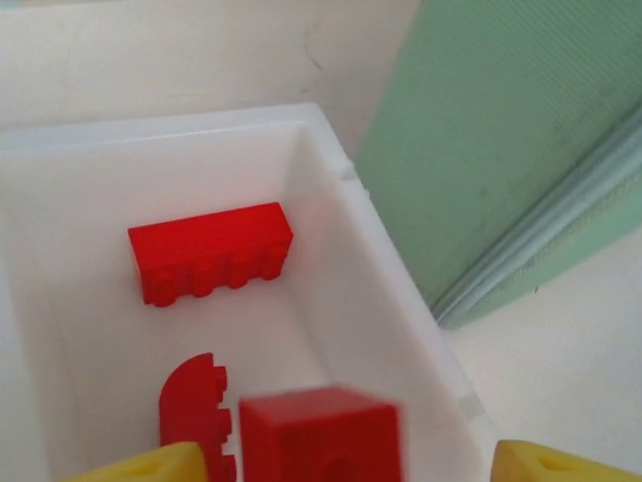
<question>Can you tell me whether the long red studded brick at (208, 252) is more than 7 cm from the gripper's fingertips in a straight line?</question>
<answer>yes</answer>
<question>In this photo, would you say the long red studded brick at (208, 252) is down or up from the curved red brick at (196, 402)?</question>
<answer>up</answer>
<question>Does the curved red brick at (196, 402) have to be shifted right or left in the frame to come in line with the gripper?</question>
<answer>right</answer>
